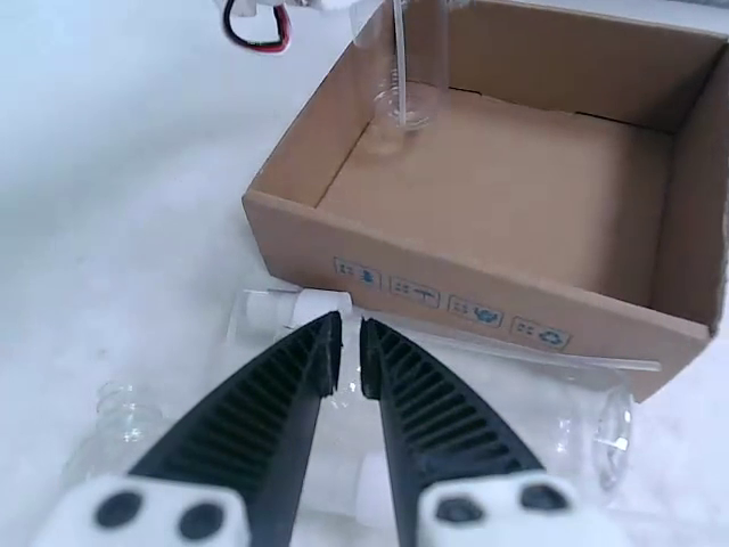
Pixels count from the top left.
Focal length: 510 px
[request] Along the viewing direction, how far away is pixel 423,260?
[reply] About 8.3 in
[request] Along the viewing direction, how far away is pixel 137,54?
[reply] About 15.8 in
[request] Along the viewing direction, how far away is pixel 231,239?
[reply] About 11.3 in
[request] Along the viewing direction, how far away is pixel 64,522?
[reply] About 2.7 in
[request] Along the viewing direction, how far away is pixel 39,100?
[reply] About 14.5 in
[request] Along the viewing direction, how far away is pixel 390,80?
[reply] About 12.3 in
